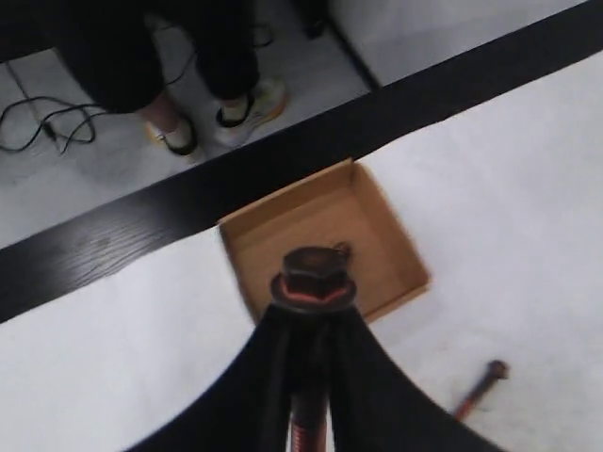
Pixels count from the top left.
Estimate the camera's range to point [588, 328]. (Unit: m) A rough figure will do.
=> 0.50
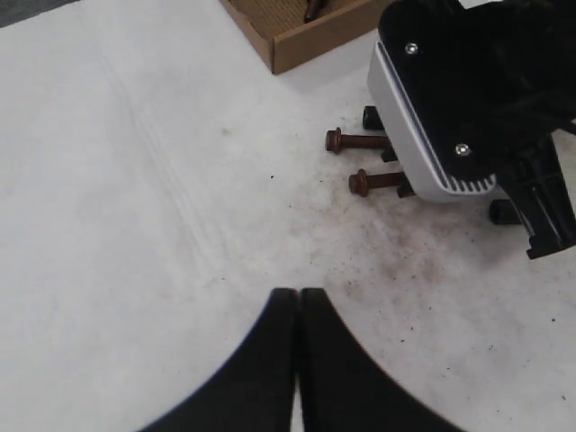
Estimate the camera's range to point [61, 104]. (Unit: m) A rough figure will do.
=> 0.36
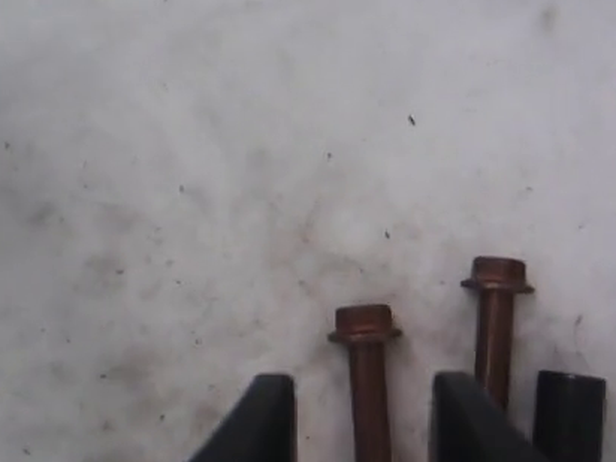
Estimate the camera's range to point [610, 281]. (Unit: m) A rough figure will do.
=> 0.20
